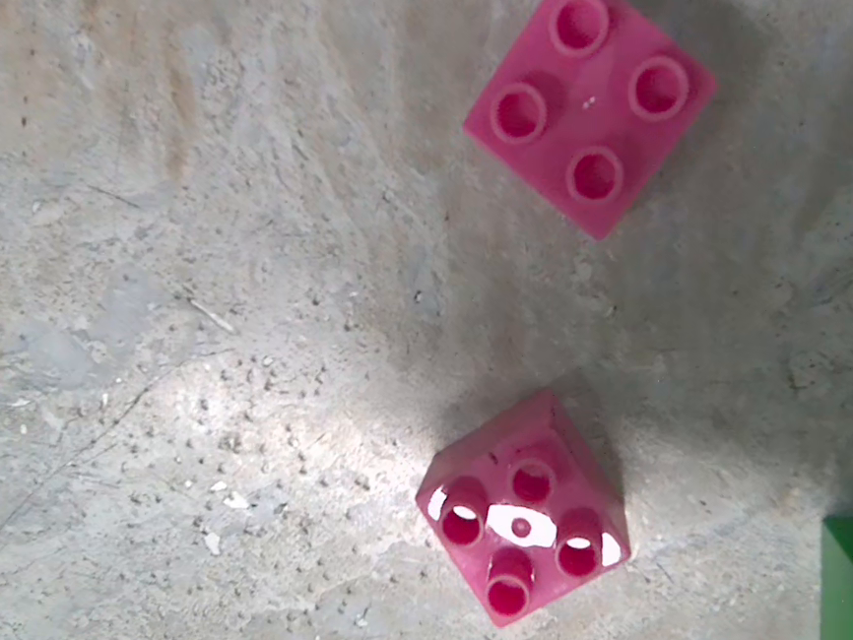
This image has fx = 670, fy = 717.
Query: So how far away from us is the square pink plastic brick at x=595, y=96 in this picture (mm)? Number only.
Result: 114
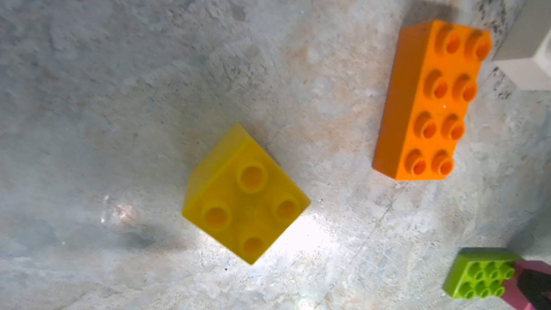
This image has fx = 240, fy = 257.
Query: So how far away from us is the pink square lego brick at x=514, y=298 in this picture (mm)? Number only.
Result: 187
